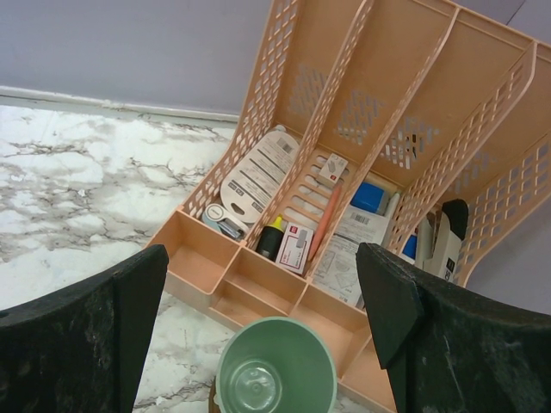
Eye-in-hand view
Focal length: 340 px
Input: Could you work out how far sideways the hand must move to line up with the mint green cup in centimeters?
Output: Close to 0.7 cm right.
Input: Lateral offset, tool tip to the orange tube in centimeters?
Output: 10.4 cm right or so.
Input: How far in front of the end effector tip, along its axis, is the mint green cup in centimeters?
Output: I'd say 1.4 cm.
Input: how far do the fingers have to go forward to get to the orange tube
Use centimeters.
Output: 27.1 cm in the pointing direction.
